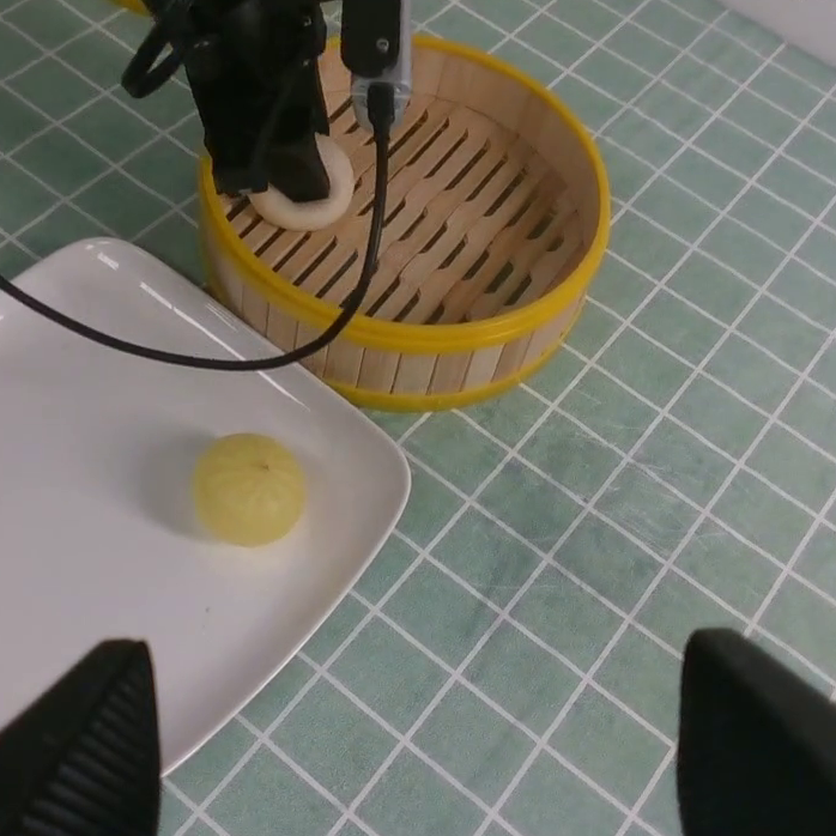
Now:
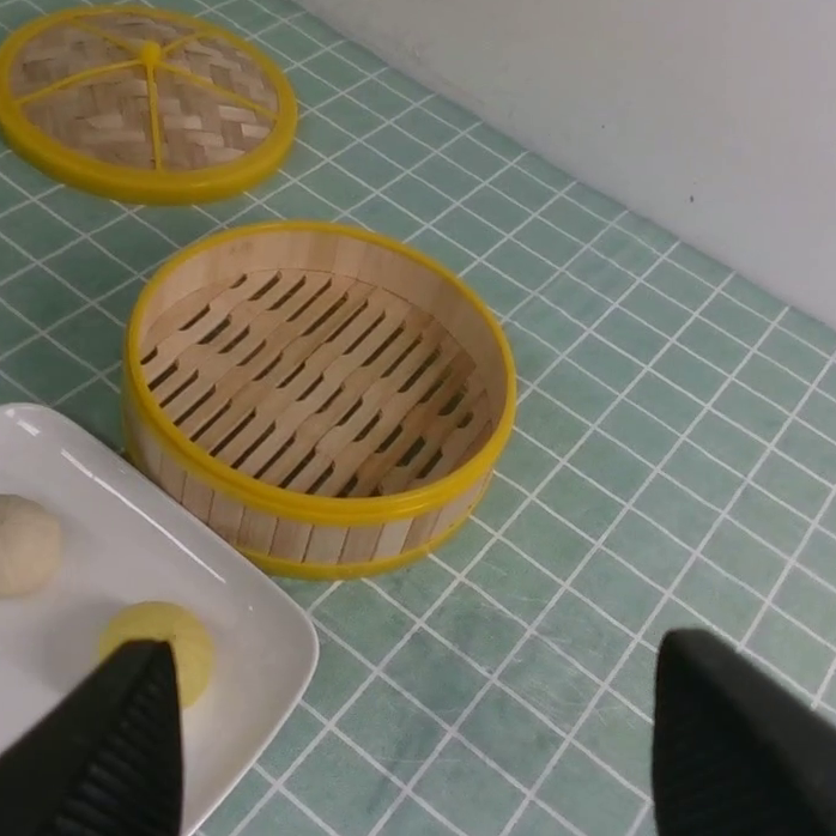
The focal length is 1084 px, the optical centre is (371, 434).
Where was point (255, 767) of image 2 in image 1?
[351, 593]
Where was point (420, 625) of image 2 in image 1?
[513, 455]
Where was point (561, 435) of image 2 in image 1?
[657, 257]
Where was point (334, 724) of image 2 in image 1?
[429, 552]
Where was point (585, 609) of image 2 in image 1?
[684, 435]
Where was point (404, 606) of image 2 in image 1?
[495, 436]
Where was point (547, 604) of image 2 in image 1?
[645, 431]
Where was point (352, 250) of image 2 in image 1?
[431, 65]
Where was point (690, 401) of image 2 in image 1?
[798, 216]
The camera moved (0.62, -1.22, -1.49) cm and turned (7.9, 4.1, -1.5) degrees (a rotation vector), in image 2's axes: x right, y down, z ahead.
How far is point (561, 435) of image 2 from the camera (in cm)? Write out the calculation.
Same point in image 1: (657, 257)
Lens distortion: small
With the camera's turn undone = (657, 257) rotated by (-7.9, -4.1, 1.5) degrees = (575, 416)
Shift in y = 416 − 435 = -19 px
Pixels from centre = 416 − 434 = -18 px
Depth = (focal length × move down − pixels from centre × move ahead) / shift = (1084 × (-1.22) − (-18) × (-1.49)) / (-19) = (-1322.48 − 26.82) / (-19) = -1349.3 / (-19) = 71.0 cm
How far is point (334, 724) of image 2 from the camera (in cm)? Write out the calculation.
Same point in image 1: (429, 552)
Lens distortion: small
With the camera's turn undone = (429, 552) rotated by (-7.9, -4.1, 1.5) degrees = (347, 707)
Shift in y = 707 − 724 = -17 px
Pixels from centre = 707 − 434 = 273 px
Depth = (focal length × move down − pixels from centre × move ahead) / shift = (1084 × (-1.22) − 273 × (-1.49)) / (-17) = (-1322.48 − (-406.77)) / (-17) = -915.71 / (-17) = 53.9 cm
